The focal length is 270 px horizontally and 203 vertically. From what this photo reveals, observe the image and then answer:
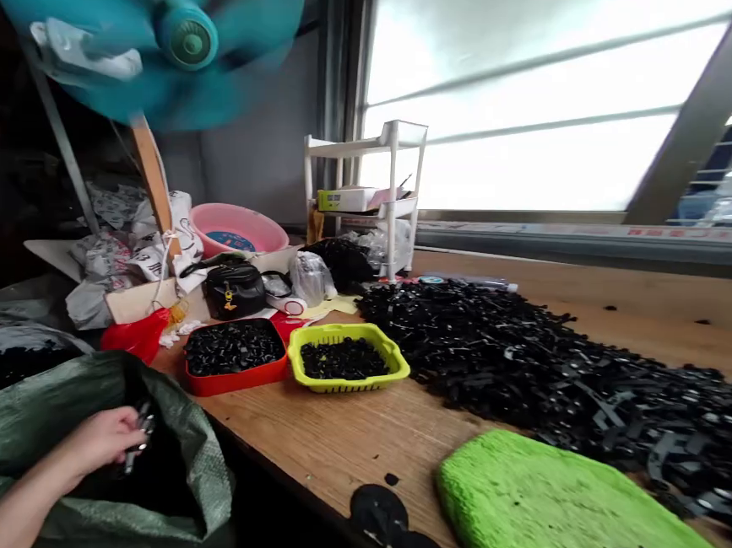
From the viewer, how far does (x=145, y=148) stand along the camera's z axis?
0.40 m

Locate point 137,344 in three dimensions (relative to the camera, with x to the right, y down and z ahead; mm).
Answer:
(-446, 190, 427)

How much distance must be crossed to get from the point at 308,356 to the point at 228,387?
0.16 metres

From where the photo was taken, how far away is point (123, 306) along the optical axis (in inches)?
16.68

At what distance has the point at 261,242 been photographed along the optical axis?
3.052 feet

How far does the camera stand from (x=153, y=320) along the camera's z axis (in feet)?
1.44

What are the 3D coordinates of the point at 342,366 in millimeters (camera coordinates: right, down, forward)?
(-44, 218, 479)

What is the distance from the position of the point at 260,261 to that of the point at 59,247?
0.60 m

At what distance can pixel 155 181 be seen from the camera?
0.42 m

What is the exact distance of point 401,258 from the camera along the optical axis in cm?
90.3

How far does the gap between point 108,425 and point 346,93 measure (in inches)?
48.57

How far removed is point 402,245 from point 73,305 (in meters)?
0.91

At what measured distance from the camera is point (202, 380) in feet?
1.15

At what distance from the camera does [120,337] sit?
412 millimetres

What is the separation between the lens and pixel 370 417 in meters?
0.39

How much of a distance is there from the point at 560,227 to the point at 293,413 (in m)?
0.87

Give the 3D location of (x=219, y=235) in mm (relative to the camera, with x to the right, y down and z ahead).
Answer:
(-554, -201, 911)

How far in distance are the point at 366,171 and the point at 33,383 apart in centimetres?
116.0
